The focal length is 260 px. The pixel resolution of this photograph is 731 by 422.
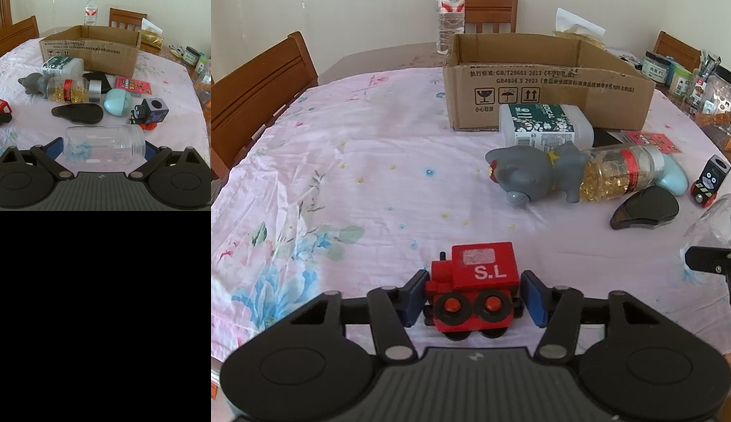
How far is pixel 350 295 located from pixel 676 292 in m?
0.234

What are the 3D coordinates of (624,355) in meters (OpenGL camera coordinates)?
(0.039, -0.037, -0.051)

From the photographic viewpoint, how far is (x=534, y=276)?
124 mm

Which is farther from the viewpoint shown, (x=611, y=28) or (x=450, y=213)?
(x=611, y=28)

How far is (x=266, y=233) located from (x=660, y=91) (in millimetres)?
722

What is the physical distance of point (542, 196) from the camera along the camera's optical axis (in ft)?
0.630

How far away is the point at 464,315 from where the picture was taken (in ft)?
0.378

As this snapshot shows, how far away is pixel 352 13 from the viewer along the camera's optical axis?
0.952m

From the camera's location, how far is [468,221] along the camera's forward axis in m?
0.195

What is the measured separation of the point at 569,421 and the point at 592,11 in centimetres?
161.5

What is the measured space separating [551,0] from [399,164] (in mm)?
1359

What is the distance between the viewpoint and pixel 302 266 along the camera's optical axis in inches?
6.43

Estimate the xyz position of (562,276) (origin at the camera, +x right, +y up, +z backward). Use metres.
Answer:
(0.061, -0.043, -0.163)

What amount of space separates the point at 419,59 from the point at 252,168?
16.25 inches

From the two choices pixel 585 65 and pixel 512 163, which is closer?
pixel 512 163

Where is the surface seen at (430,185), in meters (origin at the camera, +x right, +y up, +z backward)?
(-0.035, 0.022, -0.222)

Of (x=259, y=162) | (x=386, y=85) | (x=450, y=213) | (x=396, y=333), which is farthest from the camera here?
(x=386, y=85)

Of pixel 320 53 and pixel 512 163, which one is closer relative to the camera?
pixel 512 163

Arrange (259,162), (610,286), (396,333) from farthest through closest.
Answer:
(259,162)
(610,286)
(396,333)

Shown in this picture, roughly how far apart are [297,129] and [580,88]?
1.210ft

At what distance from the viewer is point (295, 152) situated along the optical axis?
262mm

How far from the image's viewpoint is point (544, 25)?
3.563 feet

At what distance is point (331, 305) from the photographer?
0.261 ft
